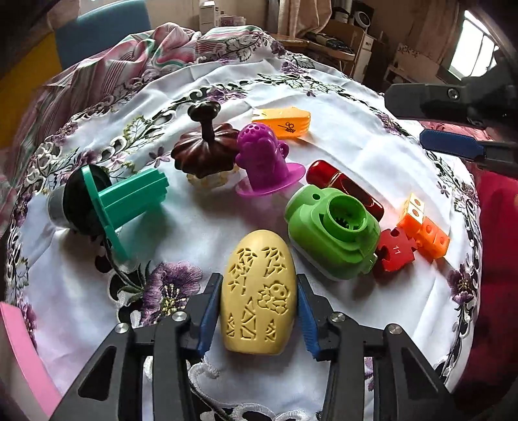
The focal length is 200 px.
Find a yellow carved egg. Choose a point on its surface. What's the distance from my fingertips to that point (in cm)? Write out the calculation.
Where the fingertips would meet: at (257, 278), depth ≈ 13.1 cm
Yellow carved egg: at (259, 281), depth ≈ 10.1 cm
Forward = object depth - fingertip depth = 10.1 - 13.1 = -3.0 cm
Right of the fingertips ≈ 0.1 cm
Down from the fingertips ≈ -0.6 cm
Total distance = √(forward² + right² + down²) = √((-3.0)² + 0.1² + (-0.6)²) = 3.1 cm
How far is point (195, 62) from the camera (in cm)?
28.0
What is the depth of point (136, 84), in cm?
25.4
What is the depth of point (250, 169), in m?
0.14
